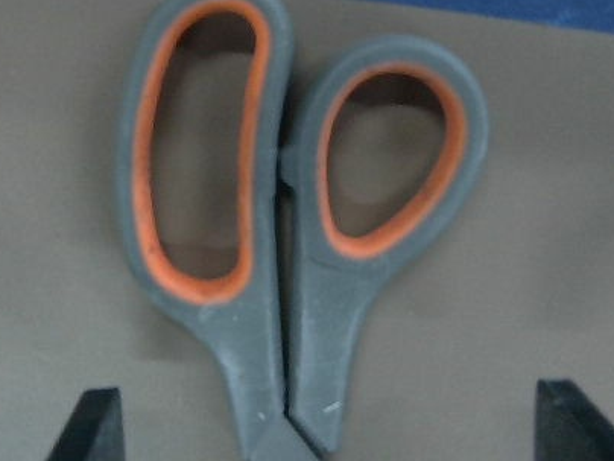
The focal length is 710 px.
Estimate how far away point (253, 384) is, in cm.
15.6
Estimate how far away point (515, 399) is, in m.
0.168
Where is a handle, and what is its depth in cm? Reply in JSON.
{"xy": [230, 311], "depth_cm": 15.3}
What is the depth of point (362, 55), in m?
0.151
